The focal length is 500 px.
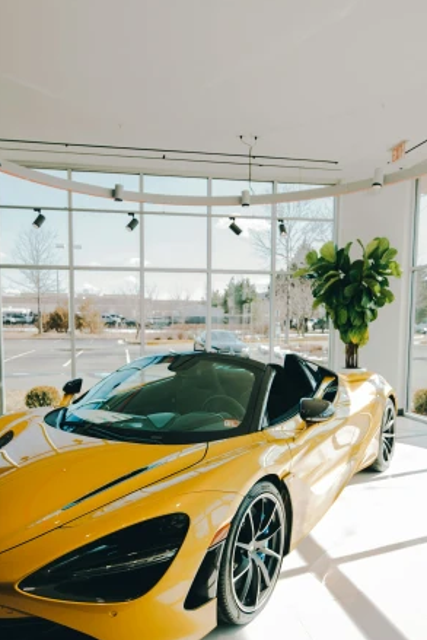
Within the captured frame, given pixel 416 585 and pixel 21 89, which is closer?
pixel 416 585

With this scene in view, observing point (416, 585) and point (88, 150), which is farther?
point (88, 150)

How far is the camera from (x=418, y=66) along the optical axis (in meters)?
4.88

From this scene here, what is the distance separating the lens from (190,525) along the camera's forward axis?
1.80 m

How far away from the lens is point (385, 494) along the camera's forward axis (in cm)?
405

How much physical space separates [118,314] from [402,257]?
16.2 ft

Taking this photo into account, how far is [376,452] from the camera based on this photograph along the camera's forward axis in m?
4.46

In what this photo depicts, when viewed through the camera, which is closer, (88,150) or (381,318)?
(88,150)

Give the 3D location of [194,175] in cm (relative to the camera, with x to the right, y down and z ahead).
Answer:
(-33, -242, 890)

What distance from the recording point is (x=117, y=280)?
29.3 feet

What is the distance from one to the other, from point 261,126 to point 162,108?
4.30ft

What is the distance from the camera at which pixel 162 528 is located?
5.73 ft

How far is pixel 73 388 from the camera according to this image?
3.42 metres

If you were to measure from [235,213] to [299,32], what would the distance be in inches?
207

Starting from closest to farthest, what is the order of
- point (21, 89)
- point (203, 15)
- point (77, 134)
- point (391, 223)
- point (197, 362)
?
1. point (197, 362)
2. point (203, 15)
3. point (21, 89)
4. point (77, 134)
5. point (391, 223)

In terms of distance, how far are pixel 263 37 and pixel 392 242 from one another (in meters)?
5.03

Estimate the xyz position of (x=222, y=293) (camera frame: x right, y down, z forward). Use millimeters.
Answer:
(155, -445, 9481)

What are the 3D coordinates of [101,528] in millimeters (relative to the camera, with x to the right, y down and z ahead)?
(-390, 728, 1680)

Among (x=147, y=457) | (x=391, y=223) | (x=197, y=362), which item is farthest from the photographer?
(x=391, y=223)

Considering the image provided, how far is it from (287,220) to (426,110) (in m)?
3.91

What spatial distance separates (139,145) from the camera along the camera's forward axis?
7079 millimetres

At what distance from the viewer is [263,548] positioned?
224 centimetres

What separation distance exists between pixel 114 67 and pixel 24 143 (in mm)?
2823
